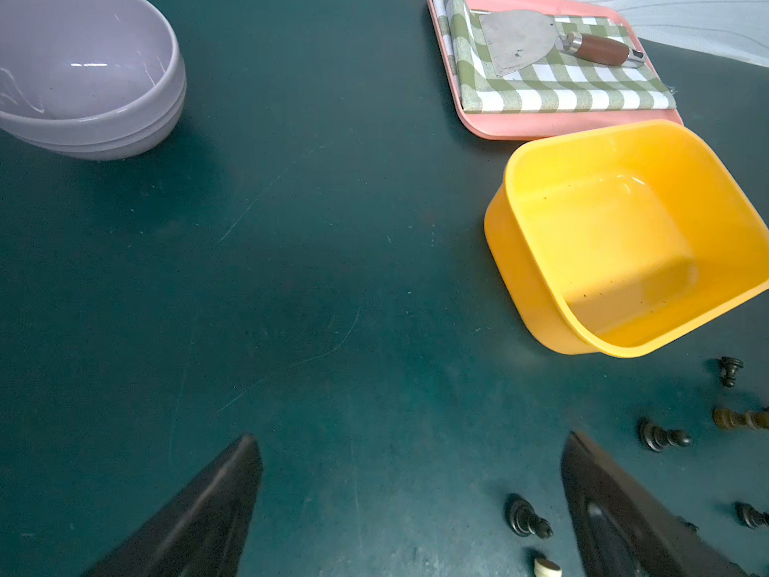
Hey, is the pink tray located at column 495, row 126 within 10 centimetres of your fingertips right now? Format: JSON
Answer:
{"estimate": false}
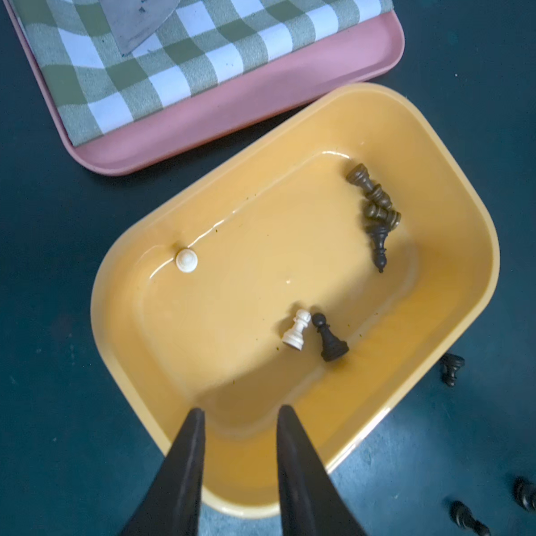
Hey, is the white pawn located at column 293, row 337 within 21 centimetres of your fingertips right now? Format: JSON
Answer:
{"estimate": true}
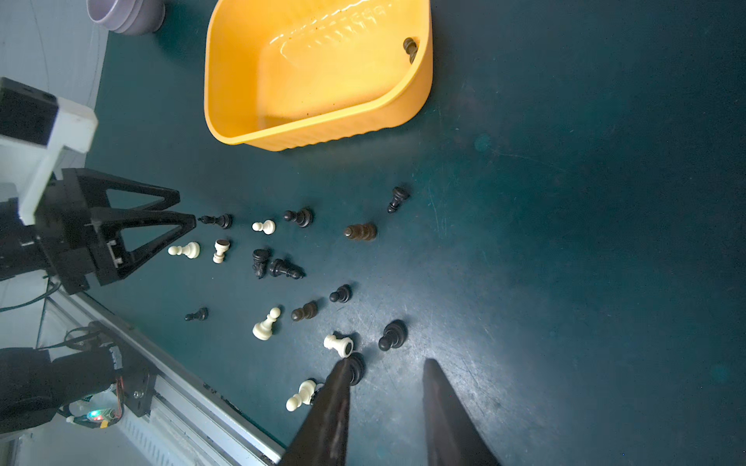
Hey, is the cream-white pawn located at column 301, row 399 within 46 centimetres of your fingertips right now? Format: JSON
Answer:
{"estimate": true}
